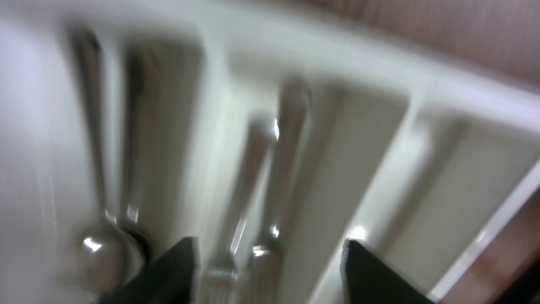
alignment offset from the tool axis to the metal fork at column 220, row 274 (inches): 1.7 to the left and 5.2 down
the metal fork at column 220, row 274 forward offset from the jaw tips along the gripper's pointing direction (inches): 4.1
